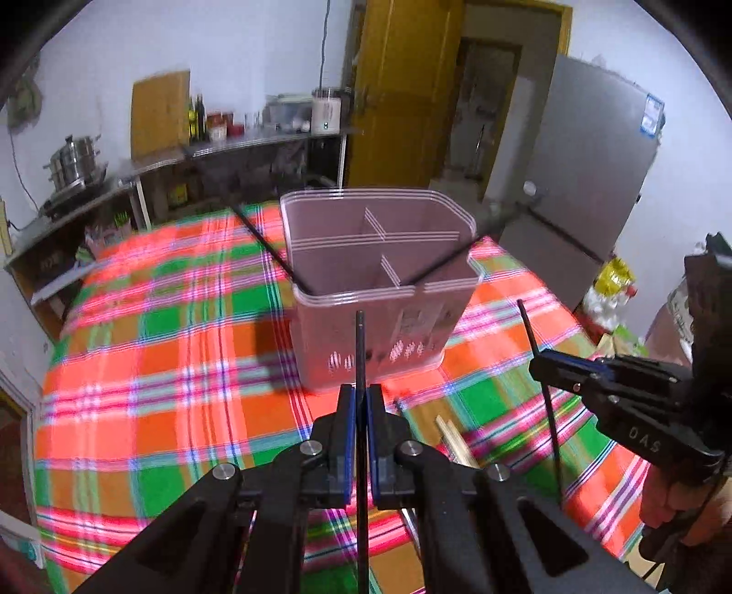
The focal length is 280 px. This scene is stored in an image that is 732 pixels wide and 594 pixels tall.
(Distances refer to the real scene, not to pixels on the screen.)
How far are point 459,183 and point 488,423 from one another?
11.934 feet

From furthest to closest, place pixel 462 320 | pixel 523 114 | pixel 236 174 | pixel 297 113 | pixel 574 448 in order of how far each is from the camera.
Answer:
1. pixel 523 114
2. pixel 236 174
3. pixel 297 113
4. pixel 462 320
5. pixel 574 448

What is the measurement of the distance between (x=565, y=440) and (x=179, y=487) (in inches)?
14.35

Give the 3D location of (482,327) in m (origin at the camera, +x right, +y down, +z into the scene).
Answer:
(0.146, 0.010, 0.320)

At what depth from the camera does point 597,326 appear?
97.7 centimetres

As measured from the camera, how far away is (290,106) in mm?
1111

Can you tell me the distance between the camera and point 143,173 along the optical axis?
764 mm

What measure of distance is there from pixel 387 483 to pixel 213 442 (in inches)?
7.32

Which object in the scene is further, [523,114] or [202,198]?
[523,114]

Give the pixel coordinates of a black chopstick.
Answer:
(360, 347)

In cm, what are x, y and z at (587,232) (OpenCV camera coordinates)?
(89.3, -34.7, 81.2)

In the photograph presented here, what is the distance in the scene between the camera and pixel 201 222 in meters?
0.45

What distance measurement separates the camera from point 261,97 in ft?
3.67

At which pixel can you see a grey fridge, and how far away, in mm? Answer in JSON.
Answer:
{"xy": [586, 183], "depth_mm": 728}

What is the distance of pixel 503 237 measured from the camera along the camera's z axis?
1.15m

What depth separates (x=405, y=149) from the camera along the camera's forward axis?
1617 millimetres

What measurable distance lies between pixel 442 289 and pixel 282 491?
16.7cm

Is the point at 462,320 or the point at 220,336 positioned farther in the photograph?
the point at 462,320

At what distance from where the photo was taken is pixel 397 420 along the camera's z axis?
3.73 inches

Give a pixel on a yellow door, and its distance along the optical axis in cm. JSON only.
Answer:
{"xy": [403, 92], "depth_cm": 127.6}

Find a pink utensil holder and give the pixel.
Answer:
(380,283)

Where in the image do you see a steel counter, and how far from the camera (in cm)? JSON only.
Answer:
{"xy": [151, 165], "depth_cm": 75.1}

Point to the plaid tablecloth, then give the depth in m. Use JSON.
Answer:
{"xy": [183, 366], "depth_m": 0.231}
